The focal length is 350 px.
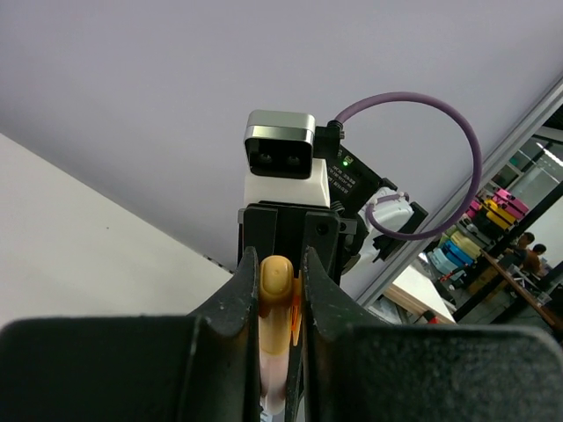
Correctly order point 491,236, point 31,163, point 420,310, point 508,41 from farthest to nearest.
point 491,236
point 420,310
point 31,163
point 508,41

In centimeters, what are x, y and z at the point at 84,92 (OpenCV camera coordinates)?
(-42.8, -25.4, 72.4)

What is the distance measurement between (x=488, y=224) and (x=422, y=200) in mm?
5121

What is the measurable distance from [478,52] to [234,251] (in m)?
0.659

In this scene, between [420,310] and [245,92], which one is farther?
[420,310]

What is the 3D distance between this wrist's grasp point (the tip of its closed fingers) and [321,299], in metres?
0.057

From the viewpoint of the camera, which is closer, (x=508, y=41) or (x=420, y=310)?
(x=508, y=41)

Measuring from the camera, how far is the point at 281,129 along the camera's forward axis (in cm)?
20.2

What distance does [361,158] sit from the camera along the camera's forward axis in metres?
0.732

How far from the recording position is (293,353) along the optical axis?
0.181 meters

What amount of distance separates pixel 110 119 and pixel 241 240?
665 mm

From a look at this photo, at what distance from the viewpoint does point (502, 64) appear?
64.8cm

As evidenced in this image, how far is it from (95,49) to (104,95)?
0.290ft

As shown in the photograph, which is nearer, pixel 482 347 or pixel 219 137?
pixel 482 347

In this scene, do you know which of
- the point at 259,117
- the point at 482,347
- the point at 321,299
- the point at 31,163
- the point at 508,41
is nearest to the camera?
the point at 482,347

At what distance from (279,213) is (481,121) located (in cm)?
64.0

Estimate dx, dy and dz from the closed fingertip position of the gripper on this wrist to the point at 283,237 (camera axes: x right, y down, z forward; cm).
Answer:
(0.0, -0.2, 7.2)

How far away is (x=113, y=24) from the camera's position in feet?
2.204

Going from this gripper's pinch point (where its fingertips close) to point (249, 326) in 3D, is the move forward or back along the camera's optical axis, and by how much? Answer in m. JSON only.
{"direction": "back", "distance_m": 0.073}

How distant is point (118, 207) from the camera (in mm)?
734

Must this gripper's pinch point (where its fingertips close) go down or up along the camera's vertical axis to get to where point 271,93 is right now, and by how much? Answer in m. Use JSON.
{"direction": "up", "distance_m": 0.260}

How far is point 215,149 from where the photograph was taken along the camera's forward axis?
29.47 inches

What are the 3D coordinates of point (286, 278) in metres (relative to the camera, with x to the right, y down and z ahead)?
(0.000, 0.024, 0.128)

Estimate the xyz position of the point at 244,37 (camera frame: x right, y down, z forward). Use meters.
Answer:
(-0.082, -0.340, 0.665)

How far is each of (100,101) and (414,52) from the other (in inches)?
25.53

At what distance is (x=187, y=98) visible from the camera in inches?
28.08

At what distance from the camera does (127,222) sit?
709 millimetres
